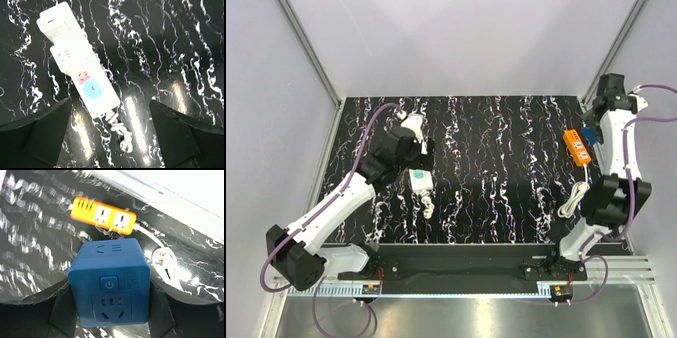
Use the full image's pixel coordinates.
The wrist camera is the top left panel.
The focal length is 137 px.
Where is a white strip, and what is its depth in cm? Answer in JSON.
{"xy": [80, 67], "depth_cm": 29.5}
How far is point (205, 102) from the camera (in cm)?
36.8
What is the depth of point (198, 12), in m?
0.393
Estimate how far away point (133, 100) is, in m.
0.361
